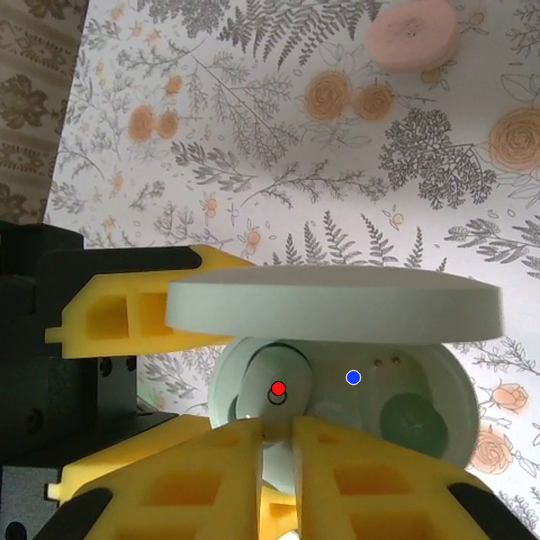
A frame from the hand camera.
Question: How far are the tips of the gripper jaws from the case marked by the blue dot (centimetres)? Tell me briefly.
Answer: 2.1 cm from the fingertips.

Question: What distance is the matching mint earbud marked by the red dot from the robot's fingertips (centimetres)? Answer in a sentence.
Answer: The matching mint earbud marked by the red dot is 1.0 cm away.

